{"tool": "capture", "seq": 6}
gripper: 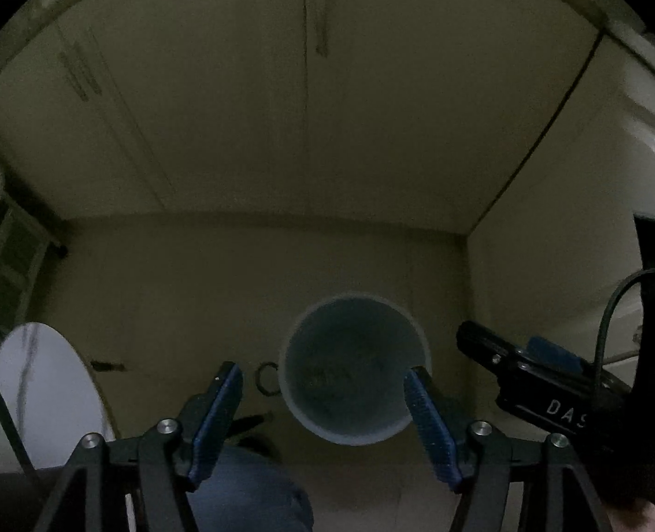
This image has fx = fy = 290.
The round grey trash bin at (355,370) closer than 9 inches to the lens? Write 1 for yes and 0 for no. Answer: 0
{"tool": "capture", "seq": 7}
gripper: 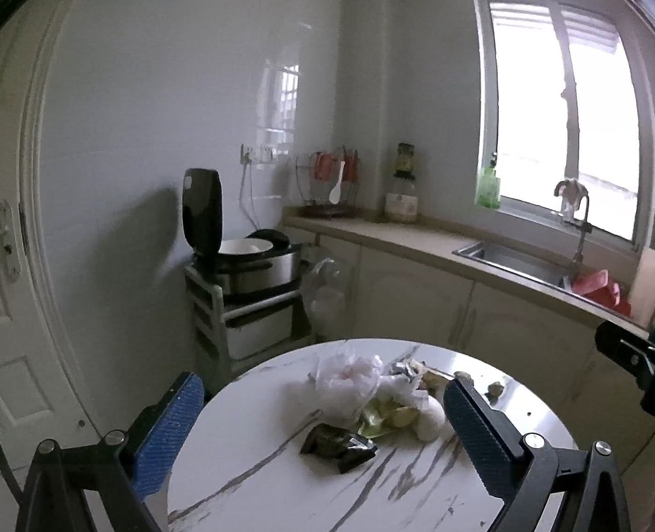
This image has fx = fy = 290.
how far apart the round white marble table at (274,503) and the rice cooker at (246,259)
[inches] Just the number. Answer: 33
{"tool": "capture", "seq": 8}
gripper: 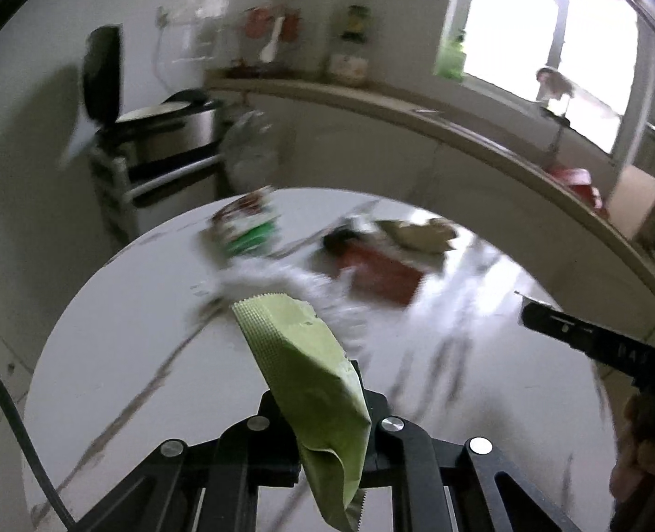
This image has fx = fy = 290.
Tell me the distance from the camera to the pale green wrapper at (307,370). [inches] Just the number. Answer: 3
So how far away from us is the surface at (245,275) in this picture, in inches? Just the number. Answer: 10
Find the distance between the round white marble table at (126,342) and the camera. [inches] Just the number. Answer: 8
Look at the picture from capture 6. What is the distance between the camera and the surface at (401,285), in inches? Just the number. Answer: 29
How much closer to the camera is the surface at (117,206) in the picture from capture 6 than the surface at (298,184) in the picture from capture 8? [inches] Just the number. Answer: 12
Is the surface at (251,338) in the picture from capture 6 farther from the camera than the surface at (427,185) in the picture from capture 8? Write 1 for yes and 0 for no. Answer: 0
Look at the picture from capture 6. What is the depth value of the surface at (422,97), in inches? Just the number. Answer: 15
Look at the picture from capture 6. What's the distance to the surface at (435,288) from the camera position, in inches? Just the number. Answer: 30
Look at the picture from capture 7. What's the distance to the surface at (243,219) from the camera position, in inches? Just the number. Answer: 50
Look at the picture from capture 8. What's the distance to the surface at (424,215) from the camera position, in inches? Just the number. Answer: 17
